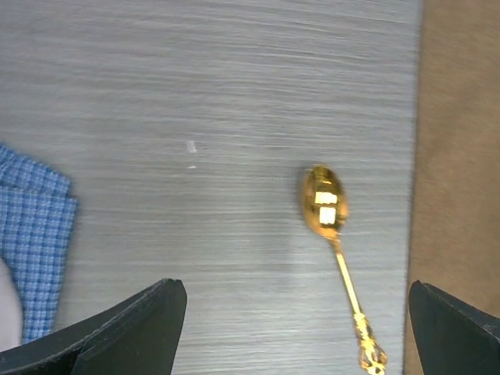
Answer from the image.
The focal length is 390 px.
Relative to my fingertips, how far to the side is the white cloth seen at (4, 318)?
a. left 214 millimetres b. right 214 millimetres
a
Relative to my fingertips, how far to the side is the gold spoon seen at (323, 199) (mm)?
Right 19 millimetres.
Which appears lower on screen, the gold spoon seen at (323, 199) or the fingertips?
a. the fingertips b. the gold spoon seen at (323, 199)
a
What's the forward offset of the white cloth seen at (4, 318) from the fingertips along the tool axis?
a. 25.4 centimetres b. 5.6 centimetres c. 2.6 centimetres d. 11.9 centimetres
b
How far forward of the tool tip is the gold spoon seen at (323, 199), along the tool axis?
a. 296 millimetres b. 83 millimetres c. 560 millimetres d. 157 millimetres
d
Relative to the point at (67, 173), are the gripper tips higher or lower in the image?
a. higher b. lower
b
